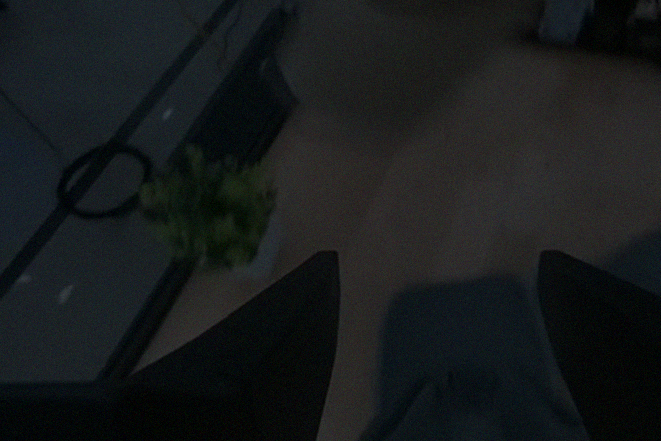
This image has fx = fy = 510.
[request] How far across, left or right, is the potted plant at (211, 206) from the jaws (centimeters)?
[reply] Left 16.5 cm
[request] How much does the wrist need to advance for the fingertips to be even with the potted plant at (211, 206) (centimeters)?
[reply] 31.6 cm
